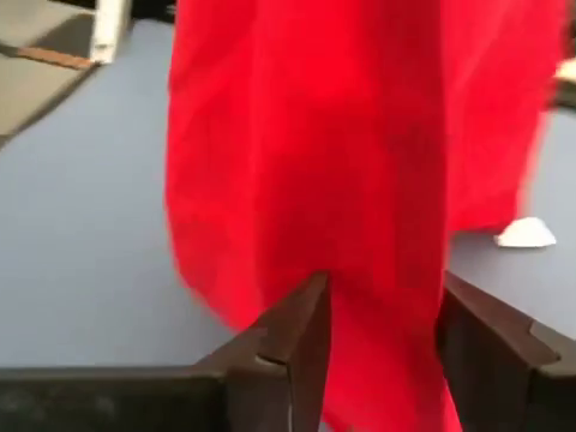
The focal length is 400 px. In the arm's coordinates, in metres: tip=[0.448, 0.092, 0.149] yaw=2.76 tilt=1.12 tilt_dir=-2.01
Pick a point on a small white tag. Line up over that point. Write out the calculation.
Small white tag: at (525, 234)
Where the gripper would land: (383, 285)
Gap right in the picture ≈ 0.164 m
Gap up in the picture ≈ 0.164 m
Picture right, in the arm's axes = (cos(yaw), sin(yaw)) = (cos(2.76), sin(2.76)) = (-0.928, 0.372)
Picture up, in the arm's axes = (-sin(yaw), cos(yaw)) = (-0.372, -0.928)
Move = gap right * picture right + gap up * picture up = 0.164 * (-0.928, 0.372) + 0.164 * (-0.372, -0.928) = (-0.213, -0.091) m
Target = tip + move = (0.448, 0.092) + (-0.213, -0.091) = (0.235, 0.001) m
Length of the move = sqrt((-0.213)^2 + (-0.091)^2) = 0.232 m
Lined up already (within 0.02 m)? 0.232 >= 0.02, so no
